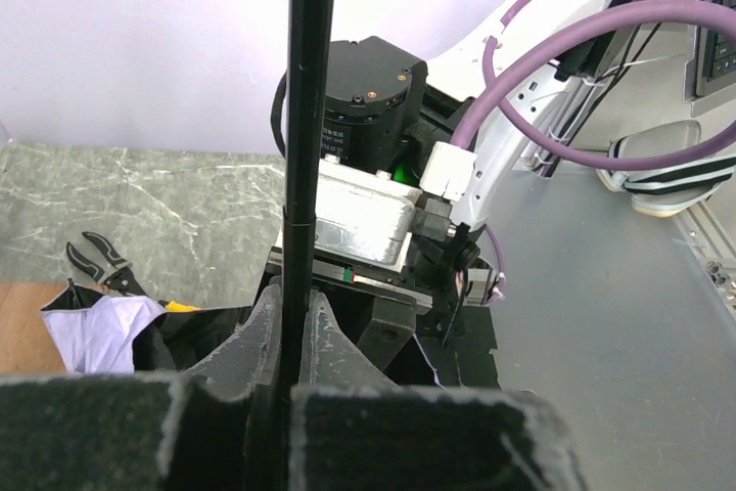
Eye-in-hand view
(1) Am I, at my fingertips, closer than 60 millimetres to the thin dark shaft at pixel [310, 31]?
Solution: No
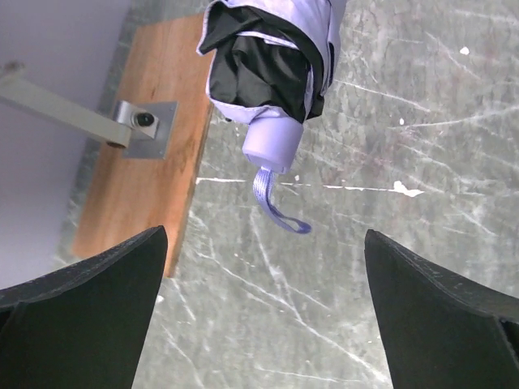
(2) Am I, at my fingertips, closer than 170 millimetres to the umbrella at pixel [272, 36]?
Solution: Yes
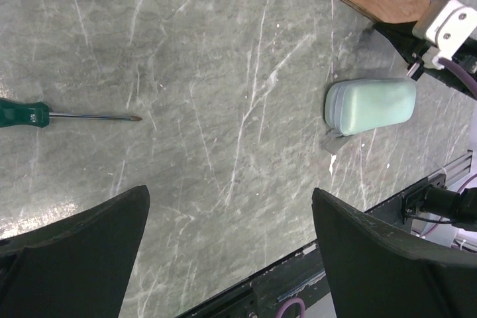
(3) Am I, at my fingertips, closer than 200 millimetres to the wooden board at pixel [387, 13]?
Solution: No
